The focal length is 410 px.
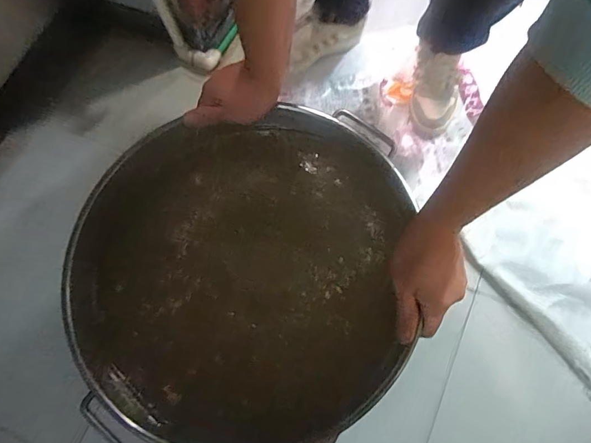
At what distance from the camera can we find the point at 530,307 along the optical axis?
0.78m

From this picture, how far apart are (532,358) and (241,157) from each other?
0.68 meters

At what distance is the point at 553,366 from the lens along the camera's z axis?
759 mm

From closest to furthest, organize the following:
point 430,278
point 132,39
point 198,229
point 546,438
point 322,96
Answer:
point 430,278 < point 198,229 < point 546,438 < point 322,96 < point 132,39

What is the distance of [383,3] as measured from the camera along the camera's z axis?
1265mm

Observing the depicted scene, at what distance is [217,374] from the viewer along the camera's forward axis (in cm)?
47.8

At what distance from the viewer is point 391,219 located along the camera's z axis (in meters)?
0.51

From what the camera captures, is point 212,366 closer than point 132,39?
Yes

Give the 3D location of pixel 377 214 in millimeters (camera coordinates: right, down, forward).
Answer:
(104, -9, 516)

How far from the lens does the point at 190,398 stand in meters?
0.47

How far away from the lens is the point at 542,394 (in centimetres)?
75.1

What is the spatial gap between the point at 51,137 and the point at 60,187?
12.3 cm

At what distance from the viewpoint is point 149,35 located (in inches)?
45.09

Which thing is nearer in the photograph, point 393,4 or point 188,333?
point 188,333

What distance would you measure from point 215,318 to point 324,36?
70.2cm

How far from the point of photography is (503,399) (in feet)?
2.48

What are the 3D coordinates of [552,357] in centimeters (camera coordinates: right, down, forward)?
(49.9, 26.3, 75.6)

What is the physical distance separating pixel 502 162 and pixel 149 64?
3.622 feet

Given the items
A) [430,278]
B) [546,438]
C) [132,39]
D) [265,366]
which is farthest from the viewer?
[132,39]

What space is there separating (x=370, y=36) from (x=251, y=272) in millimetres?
1070

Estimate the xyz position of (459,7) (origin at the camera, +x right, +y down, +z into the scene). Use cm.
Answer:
(27.5, -35.7, 67.9)

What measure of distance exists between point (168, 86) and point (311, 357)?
2.664ft
